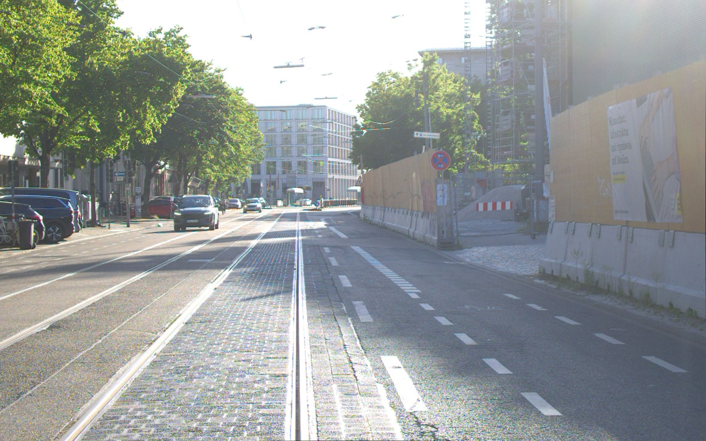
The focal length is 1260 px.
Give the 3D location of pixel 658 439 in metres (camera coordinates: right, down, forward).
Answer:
(1.87, 1.35, 7.68)

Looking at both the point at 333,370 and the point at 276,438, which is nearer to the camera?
the point at 276,438

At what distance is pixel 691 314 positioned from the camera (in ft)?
49.2

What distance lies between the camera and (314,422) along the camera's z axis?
27.3 feet

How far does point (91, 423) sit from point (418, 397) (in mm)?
2378

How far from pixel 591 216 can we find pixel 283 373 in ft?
39.5

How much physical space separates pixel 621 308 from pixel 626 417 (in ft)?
27.2

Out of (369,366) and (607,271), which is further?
(607,271)

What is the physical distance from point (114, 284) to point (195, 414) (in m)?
12.5

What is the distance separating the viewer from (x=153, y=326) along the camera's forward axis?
47.0 ft

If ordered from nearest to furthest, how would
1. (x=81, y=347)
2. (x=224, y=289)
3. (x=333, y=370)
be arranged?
(x=333, y=370) < (x=81, y=347) < (x=224, y=289)

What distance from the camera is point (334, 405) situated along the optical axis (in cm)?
892

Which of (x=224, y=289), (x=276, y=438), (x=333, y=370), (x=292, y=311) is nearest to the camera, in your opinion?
(x=276, y=438)

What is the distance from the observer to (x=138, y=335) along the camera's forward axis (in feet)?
43.9

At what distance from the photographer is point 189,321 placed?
15028 mm

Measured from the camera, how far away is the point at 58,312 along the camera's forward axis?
53.1 ft

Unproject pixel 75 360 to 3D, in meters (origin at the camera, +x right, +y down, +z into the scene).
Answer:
(-2.48, 1.30, 11.35)

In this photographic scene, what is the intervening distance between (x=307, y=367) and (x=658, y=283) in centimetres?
754

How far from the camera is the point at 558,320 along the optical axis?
14.7 meters

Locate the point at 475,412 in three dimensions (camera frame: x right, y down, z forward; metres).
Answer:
(0.85, 1.33, 8.63)

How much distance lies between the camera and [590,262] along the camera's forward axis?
21004 mm

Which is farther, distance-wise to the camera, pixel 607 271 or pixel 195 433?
pixel 607 271

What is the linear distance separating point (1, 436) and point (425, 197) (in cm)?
4027
